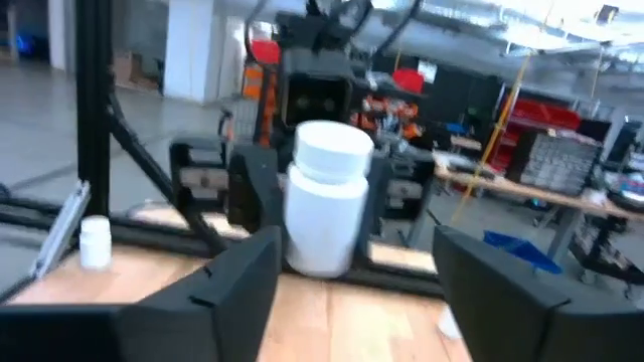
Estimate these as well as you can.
pixel (229, 32) distance from lens: 5.05 m
how much farther pixel (127, 36) is than pixel (89, 192): 4.33 m
farther from viewpoint pixel (477, 315) vs pixel (34, 178): pixel (34, 178)
estimated depth of pixel (90, 230): 0.48 m
Distance (pixel (477, 315), pixel (127, 36)): 6.05 m
pixel (242, 295) depth from viewpoint: 0.07 m
point-to-point distance pixel (90, 230)–pixel (229, 32): 5.28 m
